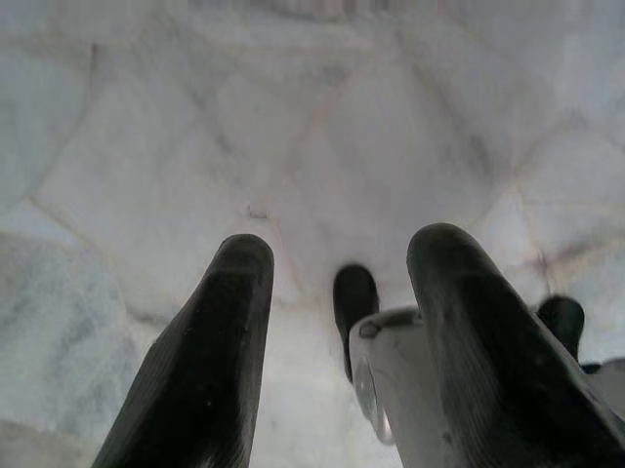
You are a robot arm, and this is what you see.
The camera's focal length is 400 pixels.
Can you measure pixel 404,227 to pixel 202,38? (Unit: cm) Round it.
roughly 43 cm
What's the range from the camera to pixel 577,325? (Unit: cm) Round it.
roughly 59 cm
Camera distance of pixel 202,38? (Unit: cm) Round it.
roughly 61 cm
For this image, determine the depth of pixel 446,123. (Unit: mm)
roughly 610 mm
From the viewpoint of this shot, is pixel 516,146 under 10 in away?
no
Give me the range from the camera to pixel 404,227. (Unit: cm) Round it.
roughly 62 cm
